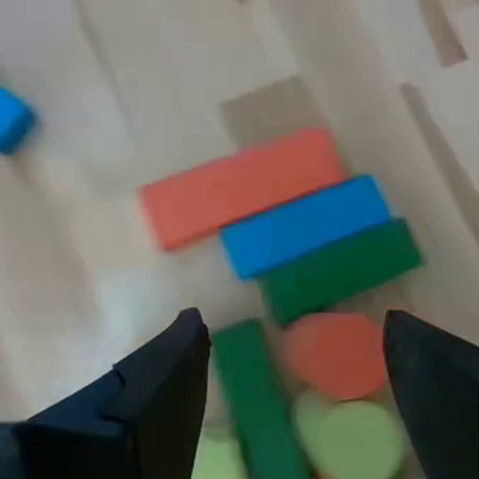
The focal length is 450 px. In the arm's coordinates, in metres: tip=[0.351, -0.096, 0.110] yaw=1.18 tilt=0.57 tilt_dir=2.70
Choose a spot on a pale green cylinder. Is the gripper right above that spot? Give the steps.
Pale green cylinder: at (354, 446)
Spot straight below the gripper: (271, 345)
Error right in the image ≈ 0.025 m
Error up in the image ≈ -0.034 m
Image right, in the arm's axes = (cos(yaw), sin(yaw)) = (cos(1.18), sin(1.18)) = (0.381, 0.925)
Image up, in the arm's axes = (-sin(yaw), cos(yaw)) = (-0.925, 0.381)
Move = error right × image right + error up × image up = 0.025 × (0.381, 0.925) + (-0.034) × (-0.925, 0.381) = (0.041, 0.010) m
Goal = tip + move = (0.351, -0.096) + (0.041, 0.010) = (0.392, -0.086) m
Length of the move = √(0.041² + 0.010²) = 0.042 m
Lined up (within 0.02 m)? 0.042 ≥ 0.02, so no
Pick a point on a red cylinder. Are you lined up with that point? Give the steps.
Red cylinder: at (334, 354)
Spot straight below the gripper: (271, 345)
Error right in the image ≈ 0.019 m
Error up in the image ≈ -0.004 m
Image right, in the arm's axes = (cos(yaw), sin(yaw)) = (cos(1.18), sin(1.18)) = (0.381, 0.925)
Image up, in the arm's axes = (-sin(yaw), cos(yaw)) = (-0.925, 0.381)
Move = error right × image right + error up × image up = 0.019 × (0.381, 0.925) + (-0.004) × (-0.925, 0.381) = (0.011, 0.016) m
Goal = tip + move = (0.351, -0.096) + (0.011, 0.016) = (0.362, -0.080) m
Length of the move = √(0.011² + 0.016²) = 0.019 m
Lined up (within 0.02 m)? 0.019 < 0.02, so yes
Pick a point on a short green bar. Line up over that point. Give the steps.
Short green bar: at (257, 405)
Spot straight below the gripper: (271, 345)
Error right in the image ≈ -0.006 m
Error up in the image ≈ -0.025 m
Image right, in the arm's axes = (cos(yaw), sin(yaw)) = (cos(1.18), sin(1.18)) = (0.381, 0.925)
Image up, in the arm's axes = (-sin(yaw), cos(yaw)) = (-0.925, 0.381)
Move = error right × image right + error up × image up = -0.006 × (0.381, 0.925) + (-0.025) × (-0.925, 0.381) = (0.021, -0.015) m
Goal = tip + move = (0.351, -0.096) + (0.021, -0.015) = (0.372, -0.111) m
Length of the move = √(0.021² + (-0.015)²) = 0.026 m
Lined up to begin with (within 0.02 m)? 0.026 ≥ 0.02, so no
